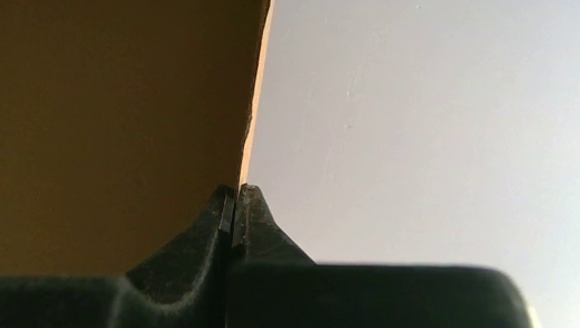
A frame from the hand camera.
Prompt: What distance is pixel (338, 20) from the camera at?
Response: Somewhere near 56.8 centimetres.

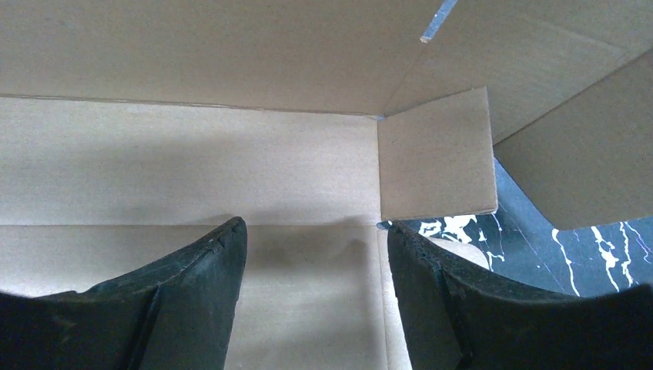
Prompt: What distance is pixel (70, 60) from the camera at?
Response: Somewhere near 13.4 centimetres.

